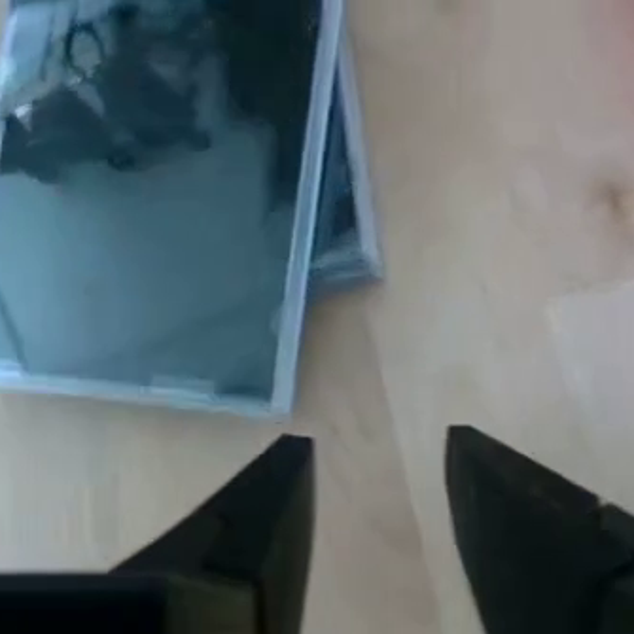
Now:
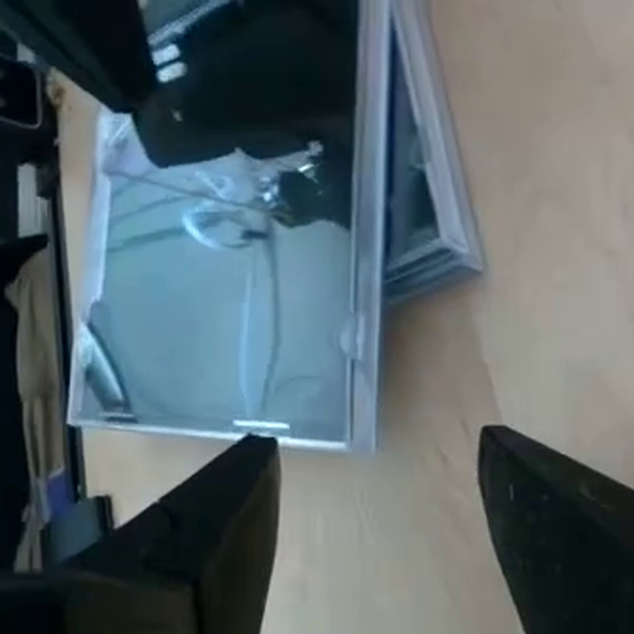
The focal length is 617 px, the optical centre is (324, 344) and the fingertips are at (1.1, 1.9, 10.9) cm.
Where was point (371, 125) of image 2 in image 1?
[314, 143]
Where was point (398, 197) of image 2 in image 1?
[325, 207]
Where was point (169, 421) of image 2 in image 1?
[68, 380]
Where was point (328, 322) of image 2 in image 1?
[248, 304]
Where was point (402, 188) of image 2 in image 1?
[329, 200]
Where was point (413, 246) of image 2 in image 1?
[332, 250]
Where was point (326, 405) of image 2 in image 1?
[253, 378]
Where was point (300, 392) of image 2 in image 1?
[220, 364]
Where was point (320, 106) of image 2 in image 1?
[265, 114]
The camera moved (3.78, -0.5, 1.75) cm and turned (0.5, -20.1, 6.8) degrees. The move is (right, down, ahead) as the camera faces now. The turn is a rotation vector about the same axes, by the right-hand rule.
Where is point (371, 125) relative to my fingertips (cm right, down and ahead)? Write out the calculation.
Same point in image 1: (314, 143)
Lens distortion: small
With the camera's turn undone = (314, 143) rotated by (-0.5, 20.1, -6.8) degrees = (512, 128)
Shift in x = 512 - 371 = 141 px
Pixels from centre = 512 - 324 = 188 px
Depth = (focal length · move right - pixels from centre · move ahead) / shift = (617 · 3.78 - 188 · 1.75) / 141 = (2332.26 - 329) / 141 = 2003.26 / 141 = 14.2 cm
Right of the camera = (x - centre x) · depth / focal length = (371 - 324) · 14.2 / 617 = 1.1 cm
Down from the camera = (y - centre y) · depth / focal length = (125 - 344) · 14.2 / 617 = -5.0 cm
Offset = (right, down, depth) - fingertips = (1.1, -5.0, 14.2) - (1.1, 1.9, 10.9) = (0.0, -6.9, 3.3) cm
Would closing now pinch that exact spot? no
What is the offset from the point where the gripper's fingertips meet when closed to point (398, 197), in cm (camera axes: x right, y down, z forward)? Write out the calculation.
Same point in image 1: (325, 207)
Lens distortion: small
With the camera's turn undone = (325, 207) rotated by (-0.5, 20.1, -6.8) degrees = (533, 192)
Shift in x = 533 - 398 = 135 px
Pixels from centre = 533 - 324 = 209 px
Depth = (focal length · move right - pixels from centre · move ahead) / shift = (617 · 3.78 - 209 · 1.75) / 135 = (2332.26 - 365.75) / 135 = 1966.51 / 135 = 14.6 cm
Right of the camera = (x - centre x) · depth / focal length = (398 - 324) · 14.6 / 617 = 1.8 cm
Down from the camera = (y - centre y) · depth / focal length = (197 - 344) · 14.6 / 617 = -3.5 cm
Offset = (right, down, depth) - fingertips = (1.8, -3.5, 14.6) - (1.1, 1.9, 10.9) = (0.7, -5.4, 3.7) cm
Would closing now pinch that exact spot? no
